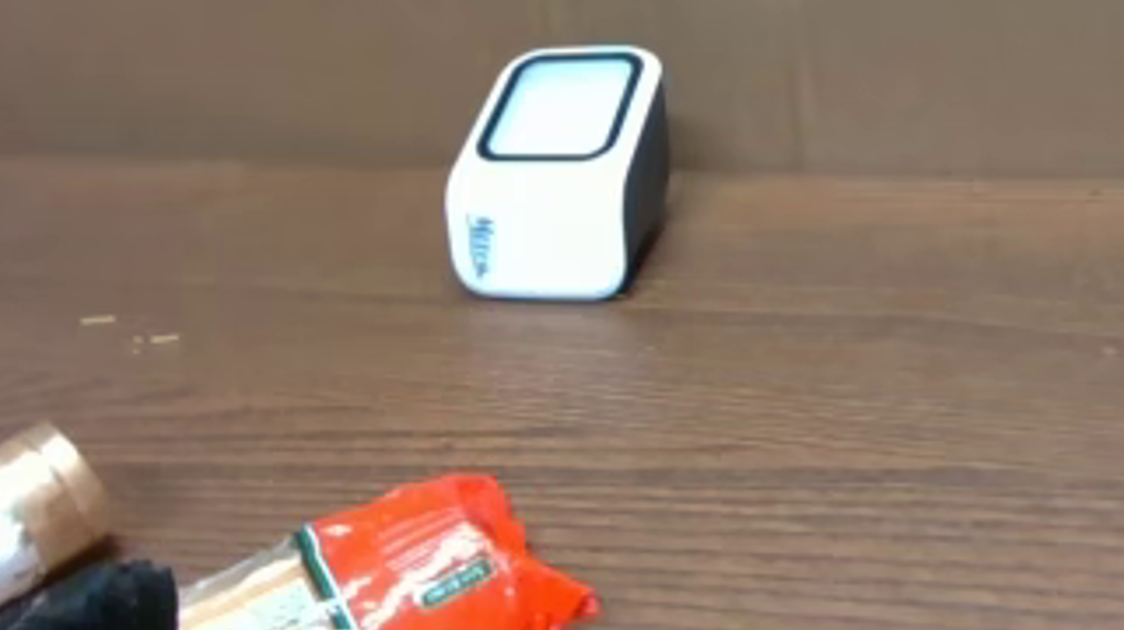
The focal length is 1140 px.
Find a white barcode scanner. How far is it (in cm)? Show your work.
Location: (562, 162)
Opposite edges: (453, 173), (667, 173)
Span in pixels = 667 − 453 = 214 px
Physical span ≈ 10.6 cm
Distance = focal length × physical span / span in pixels = 1140 × 10.6 / 214 = 56.5 cm
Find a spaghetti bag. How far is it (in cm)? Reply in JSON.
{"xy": [376, 617], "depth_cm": 31.7}
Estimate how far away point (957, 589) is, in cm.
35.0
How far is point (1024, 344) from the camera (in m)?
0.471
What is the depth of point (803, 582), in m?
0.360
